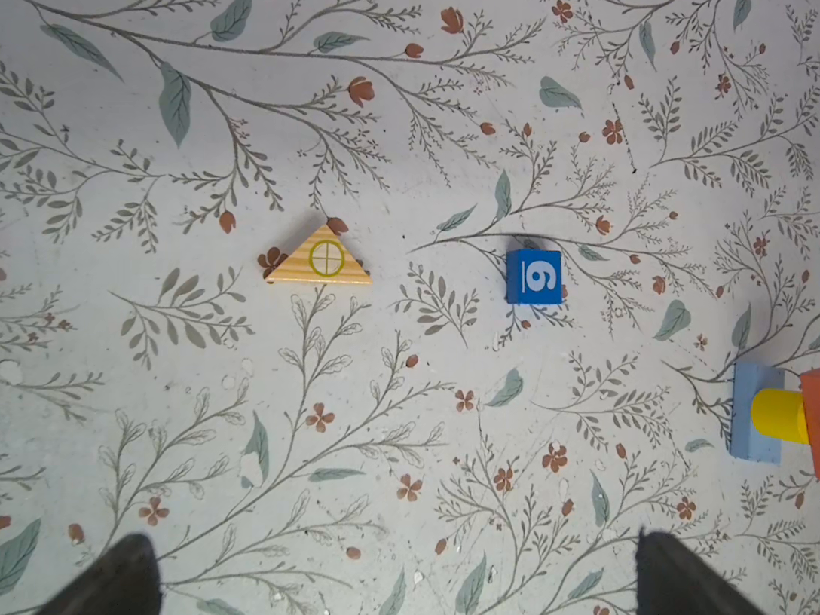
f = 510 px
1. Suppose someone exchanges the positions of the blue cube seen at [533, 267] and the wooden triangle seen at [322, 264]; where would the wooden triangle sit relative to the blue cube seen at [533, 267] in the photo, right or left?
Right
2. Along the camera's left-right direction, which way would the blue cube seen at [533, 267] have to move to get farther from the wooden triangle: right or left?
Right
